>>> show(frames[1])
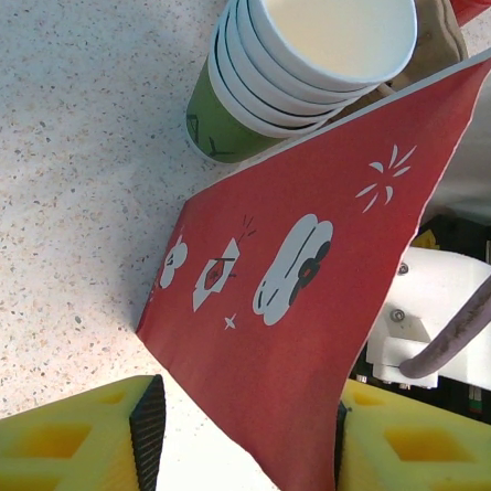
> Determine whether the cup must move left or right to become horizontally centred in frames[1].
left
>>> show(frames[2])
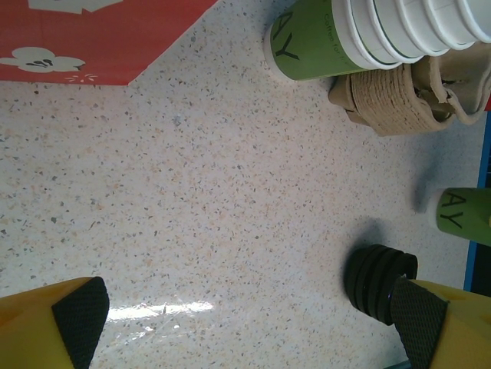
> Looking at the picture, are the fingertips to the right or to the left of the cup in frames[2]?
left
